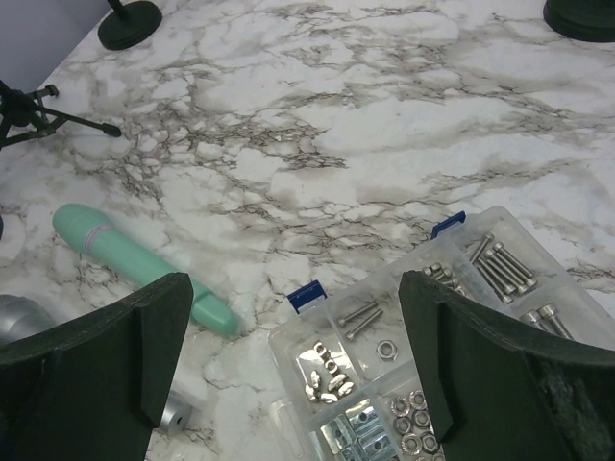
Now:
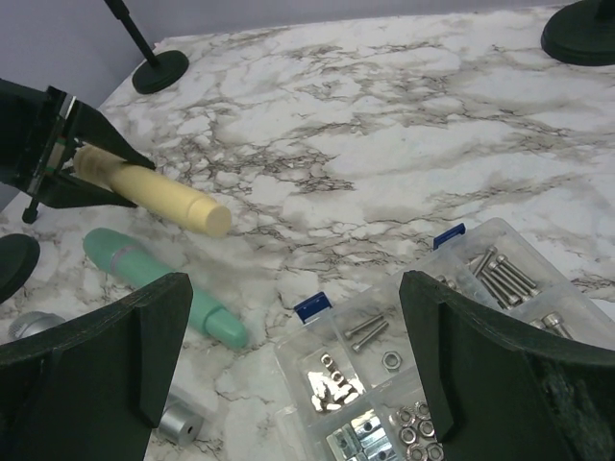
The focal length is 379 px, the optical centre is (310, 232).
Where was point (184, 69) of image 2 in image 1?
[157, 23]
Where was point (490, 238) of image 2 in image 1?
[487, 225]
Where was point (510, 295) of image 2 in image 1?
[506, 284]
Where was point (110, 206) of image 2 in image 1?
[80, 178]
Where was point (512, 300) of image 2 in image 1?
[508, 289]
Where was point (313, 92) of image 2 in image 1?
[301, 57]
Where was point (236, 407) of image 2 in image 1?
[226, 396]
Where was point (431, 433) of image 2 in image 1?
[426, 423]
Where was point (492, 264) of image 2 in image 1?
[489, 252]
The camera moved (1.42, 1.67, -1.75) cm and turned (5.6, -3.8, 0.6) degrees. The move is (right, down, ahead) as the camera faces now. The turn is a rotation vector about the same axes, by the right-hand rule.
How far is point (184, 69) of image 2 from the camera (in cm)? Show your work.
Match in image 1: (157, 23)
Lens distortion: small
Without the rotation = (157, 23) rotated by (-5.6, 3.8, -0.6) degrees = (190, 75)
Parallax in x = 190 − 184 = 6 px, too small to triangulate
Depth by eye ≈ 66.4 cm
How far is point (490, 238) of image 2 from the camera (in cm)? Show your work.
Match in image 1: (487, 225)
Lens distortion: small
Without the rotation = (487, 225) rotated by (-5.6, 3.8, -0.6) degrees = (519, 260)
Parallax in x = 519 − 490 = 29 px
Pixels from centre = 519 − 310 = 209 px
Depth = (focal length × move right − pixels from centre × move ahead) ÷ parallax = (379 × 1.42 − 209 × (-1.75)) ÷ 29 = (538.18 − (-365.75)) ÷ 29 = 903.93 ÷ 29 = 31.2 cm
